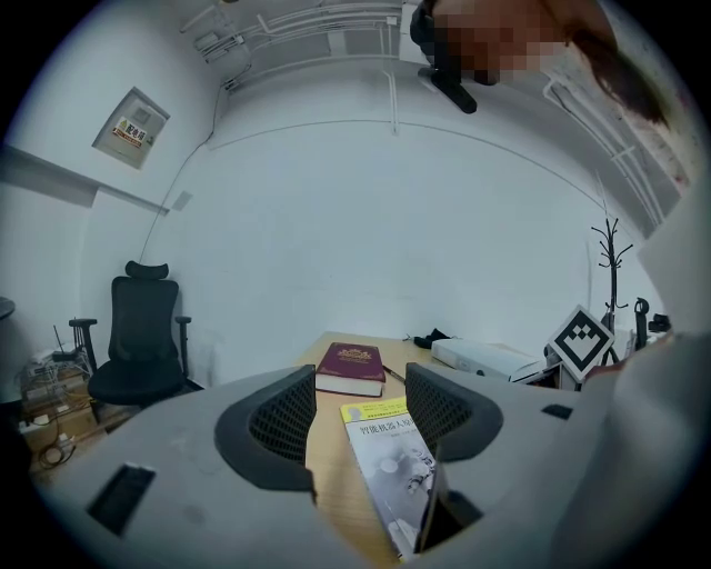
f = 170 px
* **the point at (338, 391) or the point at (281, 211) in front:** point at (338, 391)
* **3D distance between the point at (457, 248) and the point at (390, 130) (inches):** 34.2
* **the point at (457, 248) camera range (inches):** 32.0
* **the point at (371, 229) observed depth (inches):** 33.3
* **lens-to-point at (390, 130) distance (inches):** 33.8
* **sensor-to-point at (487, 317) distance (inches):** 31.1
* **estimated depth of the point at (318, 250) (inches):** 33.9
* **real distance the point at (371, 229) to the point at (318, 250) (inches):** 11.8
